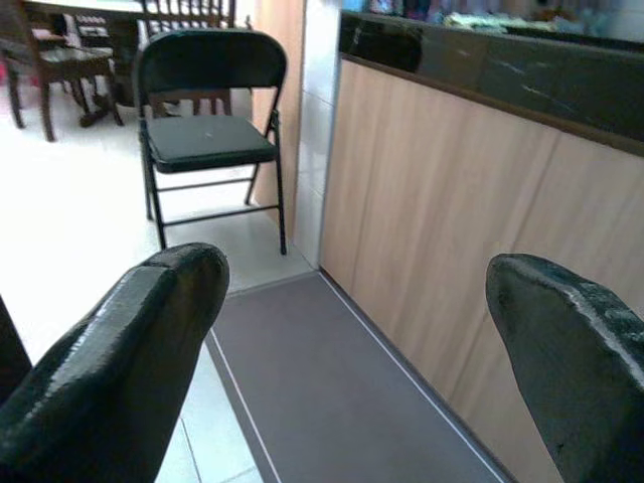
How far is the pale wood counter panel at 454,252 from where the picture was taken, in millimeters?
The camera is 909 mm from the pale wood counter panel at 454,252.

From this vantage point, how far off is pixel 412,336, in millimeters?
It's 1109 mm away.

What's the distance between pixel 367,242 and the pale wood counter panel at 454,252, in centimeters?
33.3 cm or so.

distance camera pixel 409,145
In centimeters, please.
Looks like 96.3 cm.

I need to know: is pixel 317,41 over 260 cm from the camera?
No

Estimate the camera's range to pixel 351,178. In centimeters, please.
Close to 120.0 cm.

